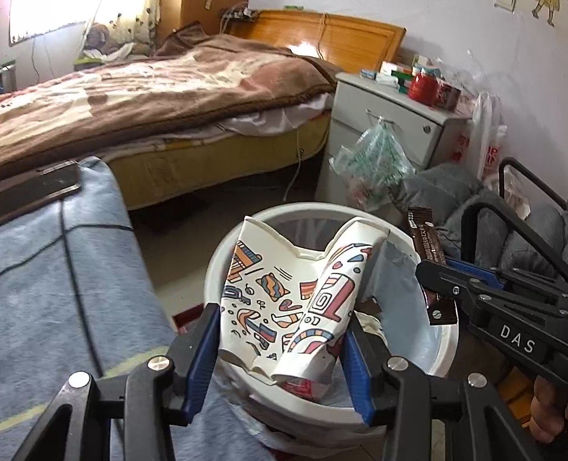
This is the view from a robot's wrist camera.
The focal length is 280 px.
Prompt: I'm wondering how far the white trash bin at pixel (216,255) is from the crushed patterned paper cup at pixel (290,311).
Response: 14.7 centimetres

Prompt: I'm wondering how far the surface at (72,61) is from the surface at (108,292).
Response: 267.1 centimetres

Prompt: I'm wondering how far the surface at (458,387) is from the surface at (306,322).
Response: 6.0 centimetres

